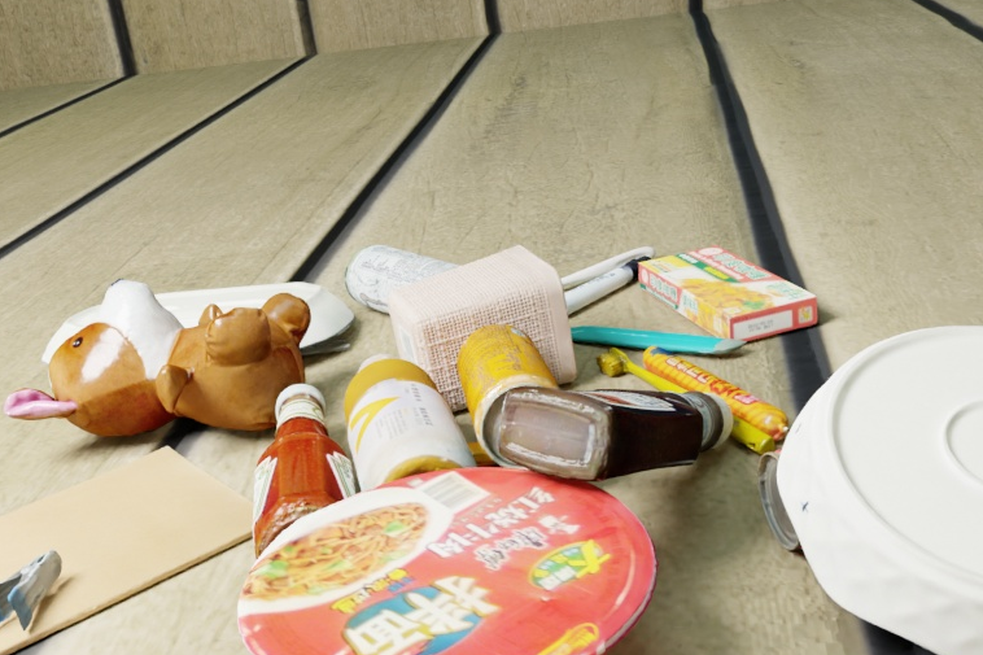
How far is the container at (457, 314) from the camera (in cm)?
87.0
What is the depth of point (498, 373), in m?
0.730
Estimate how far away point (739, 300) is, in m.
0.949
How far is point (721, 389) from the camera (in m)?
0.792
